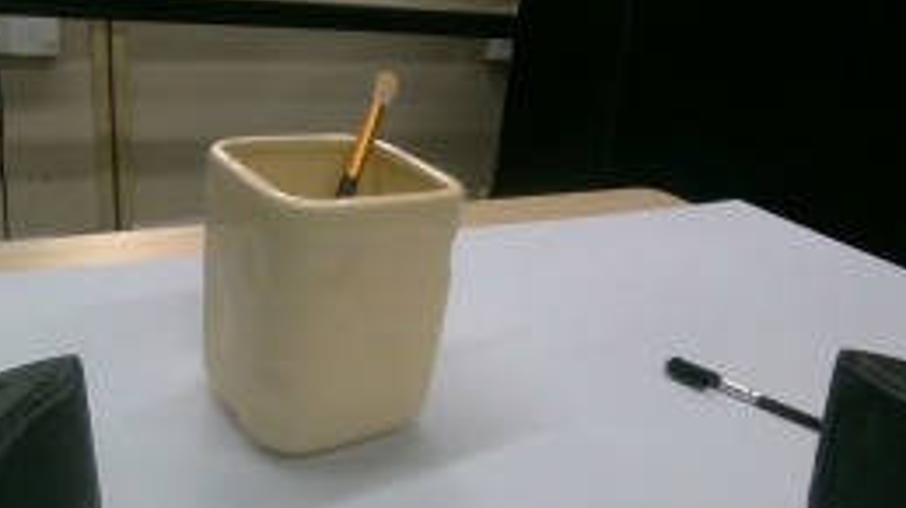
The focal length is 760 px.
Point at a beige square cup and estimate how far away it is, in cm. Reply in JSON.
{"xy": [323, 264], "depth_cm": 26.1}
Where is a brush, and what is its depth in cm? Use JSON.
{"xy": [386, 85], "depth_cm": 32.9}
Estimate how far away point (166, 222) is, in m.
1.605
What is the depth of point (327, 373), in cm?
28.3
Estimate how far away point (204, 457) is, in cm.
29.9
